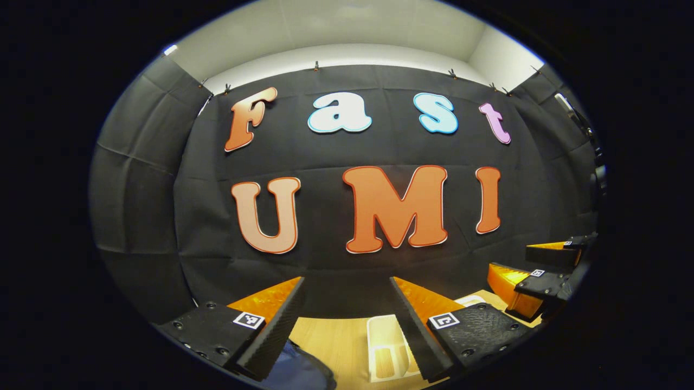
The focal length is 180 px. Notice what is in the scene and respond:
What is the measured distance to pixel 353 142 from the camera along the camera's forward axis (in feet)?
1.790

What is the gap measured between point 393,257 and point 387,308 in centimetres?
26.9

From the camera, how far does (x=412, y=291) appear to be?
0.346 feet

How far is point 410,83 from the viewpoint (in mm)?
551

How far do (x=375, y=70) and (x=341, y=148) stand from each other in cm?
49.8

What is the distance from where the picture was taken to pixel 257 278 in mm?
593

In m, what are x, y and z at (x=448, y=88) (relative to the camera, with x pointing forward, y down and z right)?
(0.539, -0.589, 0.478)

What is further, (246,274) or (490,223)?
(246,274)

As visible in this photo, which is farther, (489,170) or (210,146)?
(210,146)

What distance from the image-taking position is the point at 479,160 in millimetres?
497

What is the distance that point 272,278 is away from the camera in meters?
0.588

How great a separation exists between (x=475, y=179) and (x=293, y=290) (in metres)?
0.657

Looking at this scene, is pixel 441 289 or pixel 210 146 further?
pixel 210 146

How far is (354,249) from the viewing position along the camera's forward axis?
53.7 cm

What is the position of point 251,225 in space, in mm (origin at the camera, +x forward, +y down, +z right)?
(587, 115, -363)

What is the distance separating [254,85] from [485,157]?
1.131 m

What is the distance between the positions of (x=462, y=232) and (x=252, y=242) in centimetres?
78.7

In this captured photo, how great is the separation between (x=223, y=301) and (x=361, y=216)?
0.805m

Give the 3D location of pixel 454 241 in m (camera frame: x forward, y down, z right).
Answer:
(0.506, 0.171, 0.381)

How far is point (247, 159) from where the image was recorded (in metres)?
0.587

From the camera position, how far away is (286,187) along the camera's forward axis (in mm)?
558
